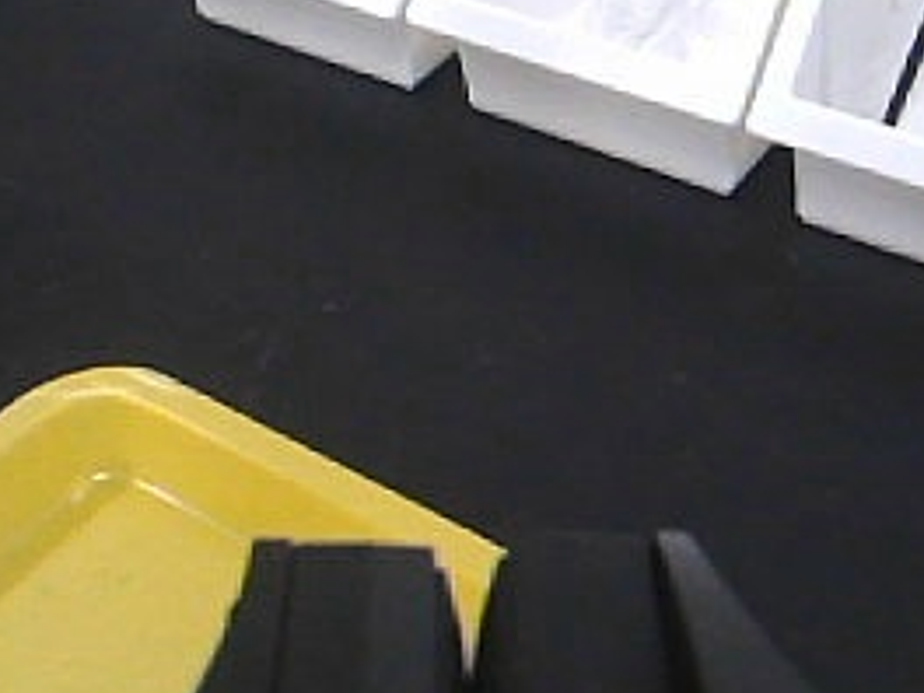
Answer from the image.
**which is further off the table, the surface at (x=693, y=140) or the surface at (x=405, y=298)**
The surface at (x=693, y=140) is higher.

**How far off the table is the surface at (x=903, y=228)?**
Its height is 0.017 m.

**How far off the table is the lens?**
The camera is at 0.432 m.

